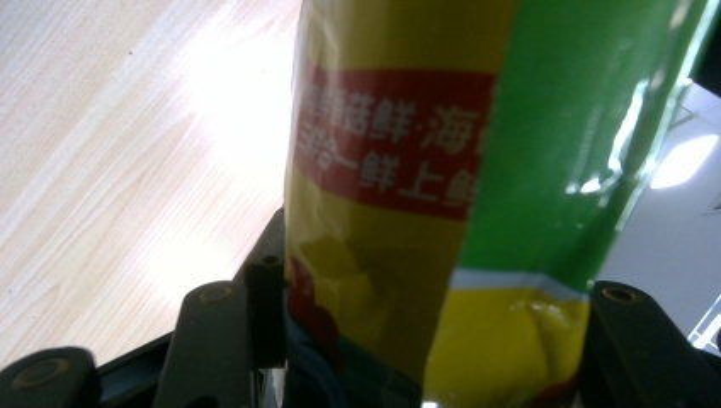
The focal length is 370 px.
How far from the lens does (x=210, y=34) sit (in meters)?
0.23

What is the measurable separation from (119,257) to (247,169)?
133mm

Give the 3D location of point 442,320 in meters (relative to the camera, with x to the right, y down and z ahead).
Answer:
(0.013, 0.018, 0.057)

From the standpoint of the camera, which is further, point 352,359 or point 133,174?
point 133,174

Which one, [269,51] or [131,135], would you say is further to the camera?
[269,51]

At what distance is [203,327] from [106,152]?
0.22 meters

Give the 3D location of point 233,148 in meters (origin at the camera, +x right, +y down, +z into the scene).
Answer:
(-0.114, -0.050, 0.334)

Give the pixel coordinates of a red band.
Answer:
(391, 143)

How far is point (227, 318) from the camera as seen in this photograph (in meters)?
0.07

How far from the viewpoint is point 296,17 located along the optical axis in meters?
0.29

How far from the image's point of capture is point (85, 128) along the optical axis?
207 millimetres

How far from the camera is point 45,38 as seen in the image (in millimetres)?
163

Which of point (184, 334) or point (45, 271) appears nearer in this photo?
point (184, 334)

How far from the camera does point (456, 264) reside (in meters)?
0.06

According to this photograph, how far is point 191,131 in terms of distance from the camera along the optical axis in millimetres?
280

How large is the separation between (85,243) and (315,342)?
0.28m

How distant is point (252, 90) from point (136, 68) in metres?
0.11

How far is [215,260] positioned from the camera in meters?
0.38
